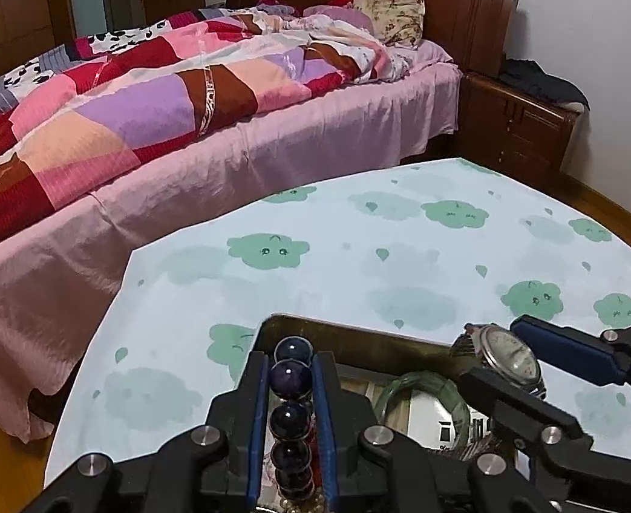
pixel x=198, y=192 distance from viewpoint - 76.2 cm
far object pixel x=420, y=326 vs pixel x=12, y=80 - pixel x=12, y=80
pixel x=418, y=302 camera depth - 27.9 cm
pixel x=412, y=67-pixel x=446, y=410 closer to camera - pixel x=446, y=410
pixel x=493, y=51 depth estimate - 133.3 cm
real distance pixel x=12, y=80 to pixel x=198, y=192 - 132.1 cm
